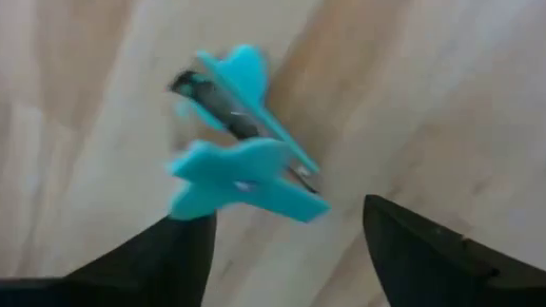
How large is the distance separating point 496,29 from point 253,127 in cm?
8.0

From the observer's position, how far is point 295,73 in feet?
0.362

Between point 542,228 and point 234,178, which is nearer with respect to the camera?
point 234,178

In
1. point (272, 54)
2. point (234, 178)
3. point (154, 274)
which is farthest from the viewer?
point (272, 54)

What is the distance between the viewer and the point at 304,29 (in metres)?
0.103

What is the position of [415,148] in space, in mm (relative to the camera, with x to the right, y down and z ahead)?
(51, -2, 124)

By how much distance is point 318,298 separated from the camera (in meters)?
0.163

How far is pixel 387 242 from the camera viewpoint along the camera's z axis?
91 mm

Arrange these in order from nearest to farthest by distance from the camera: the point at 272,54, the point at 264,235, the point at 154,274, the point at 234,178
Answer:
the point at 154,274, the point at 234,178, the point at 272,54, the point at 264,235

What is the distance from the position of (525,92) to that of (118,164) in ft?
0.468

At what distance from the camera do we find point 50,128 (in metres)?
0.116

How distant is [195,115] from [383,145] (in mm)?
67

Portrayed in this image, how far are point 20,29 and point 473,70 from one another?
0.142 meters

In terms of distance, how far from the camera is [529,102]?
0.116m

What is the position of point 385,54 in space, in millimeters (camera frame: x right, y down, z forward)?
(35, -31, 107)

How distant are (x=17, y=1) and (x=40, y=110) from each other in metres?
0.035

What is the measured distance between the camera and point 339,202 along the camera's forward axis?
5.32 inches

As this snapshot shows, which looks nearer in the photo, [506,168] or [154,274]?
[154,274]

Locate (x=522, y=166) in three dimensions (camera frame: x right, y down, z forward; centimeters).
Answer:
(9.2, 0.5, 12.9)

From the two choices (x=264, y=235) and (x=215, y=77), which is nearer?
(x=215, y=77)

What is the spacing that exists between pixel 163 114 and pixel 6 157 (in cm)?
6.4

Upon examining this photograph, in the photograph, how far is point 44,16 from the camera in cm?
9.9

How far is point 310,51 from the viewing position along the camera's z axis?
107mm
